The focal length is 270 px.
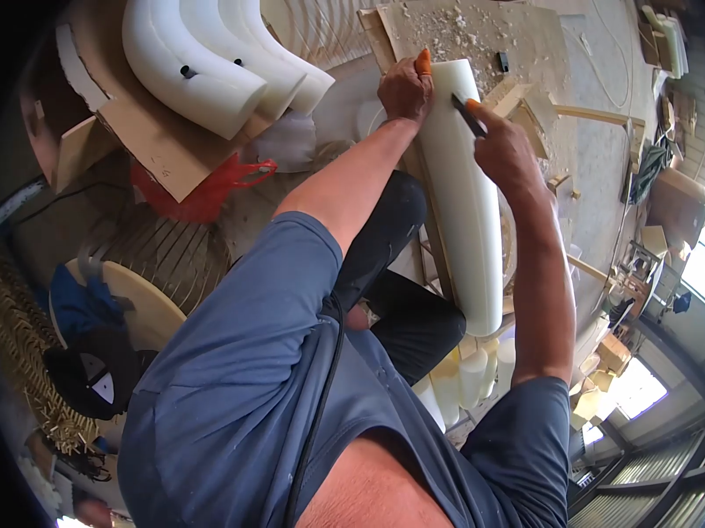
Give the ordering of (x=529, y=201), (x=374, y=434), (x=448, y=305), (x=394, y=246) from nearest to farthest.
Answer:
(x=374, y=434)
(x=529, y=201)
(x=394, y=246)
(x=448, y=305)

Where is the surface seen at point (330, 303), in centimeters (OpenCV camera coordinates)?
(-3.4, 5.9, 39.8)

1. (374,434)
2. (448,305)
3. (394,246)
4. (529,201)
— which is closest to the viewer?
(374,434)

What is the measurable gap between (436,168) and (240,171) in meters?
0.41

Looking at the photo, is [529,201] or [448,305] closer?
[529,201]

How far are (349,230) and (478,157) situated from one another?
17.9 centimetres

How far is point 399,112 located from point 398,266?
0.75m

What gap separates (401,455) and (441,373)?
1034 millimetres

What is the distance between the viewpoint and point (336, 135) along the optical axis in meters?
0.75

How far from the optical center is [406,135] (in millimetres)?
351

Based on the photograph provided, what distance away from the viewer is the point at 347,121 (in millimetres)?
742

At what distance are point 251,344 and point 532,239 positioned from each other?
28.6 cm

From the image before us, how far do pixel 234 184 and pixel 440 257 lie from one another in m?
0.51

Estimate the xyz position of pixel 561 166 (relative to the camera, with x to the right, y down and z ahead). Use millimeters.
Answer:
(625, -311, 602)

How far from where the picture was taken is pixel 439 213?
1.639ft

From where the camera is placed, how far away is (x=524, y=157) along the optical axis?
24.1cm

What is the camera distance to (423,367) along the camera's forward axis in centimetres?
57.8

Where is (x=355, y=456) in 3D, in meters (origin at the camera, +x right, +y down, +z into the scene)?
(-0.002, 0.147, 0.168)

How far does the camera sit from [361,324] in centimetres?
62.5

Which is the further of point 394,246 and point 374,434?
point 394,246

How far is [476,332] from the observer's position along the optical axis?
0.68m

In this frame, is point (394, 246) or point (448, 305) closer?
point (394, 246)

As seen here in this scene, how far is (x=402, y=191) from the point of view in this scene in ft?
1.25
